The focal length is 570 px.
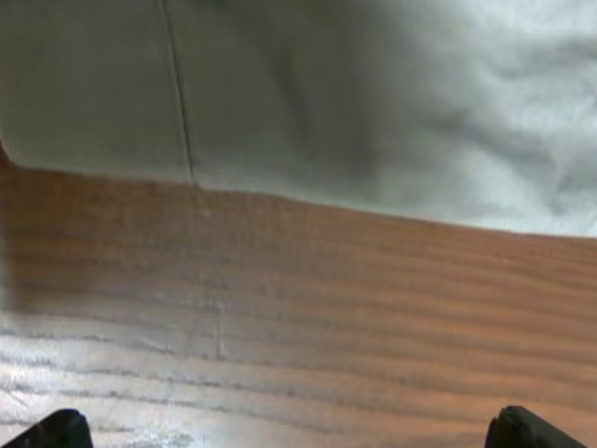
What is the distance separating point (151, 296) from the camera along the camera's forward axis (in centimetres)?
15.2

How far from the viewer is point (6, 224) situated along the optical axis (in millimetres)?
137

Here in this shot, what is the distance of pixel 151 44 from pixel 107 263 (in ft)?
0.18

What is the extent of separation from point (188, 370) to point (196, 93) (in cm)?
7.6

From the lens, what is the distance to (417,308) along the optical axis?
17.9cm

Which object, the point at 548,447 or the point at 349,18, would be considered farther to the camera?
the point at 349,18

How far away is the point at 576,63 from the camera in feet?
0.58

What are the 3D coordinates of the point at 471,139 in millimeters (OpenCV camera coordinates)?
(52, -25, 172)

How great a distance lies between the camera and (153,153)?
0.14 m

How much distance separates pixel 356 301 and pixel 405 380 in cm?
3.4

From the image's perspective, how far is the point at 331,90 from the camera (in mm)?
156

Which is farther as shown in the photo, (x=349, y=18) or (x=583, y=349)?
(x=583, y=349)

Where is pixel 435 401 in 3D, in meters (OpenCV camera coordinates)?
(0.045, 0.059, 0.188)

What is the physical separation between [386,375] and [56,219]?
0.354ft

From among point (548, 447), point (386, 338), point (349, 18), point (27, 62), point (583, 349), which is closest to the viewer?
point (548, 447)

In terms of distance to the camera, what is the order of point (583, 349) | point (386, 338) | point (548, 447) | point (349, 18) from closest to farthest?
point (548, 447) → point (349, 18) → point (386, 338) → point (583, 349)

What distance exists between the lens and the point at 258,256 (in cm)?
15.9

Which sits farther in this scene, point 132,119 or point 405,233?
point 405,233

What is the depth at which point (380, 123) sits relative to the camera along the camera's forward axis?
0.16m

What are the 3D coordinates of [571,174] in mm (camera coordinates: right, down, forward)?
(88, -16, 185)

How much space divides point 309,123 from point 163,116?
0.04 m

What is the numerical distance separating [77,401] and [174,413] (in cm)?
2.6

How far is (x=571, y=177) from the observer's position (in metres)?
0.19
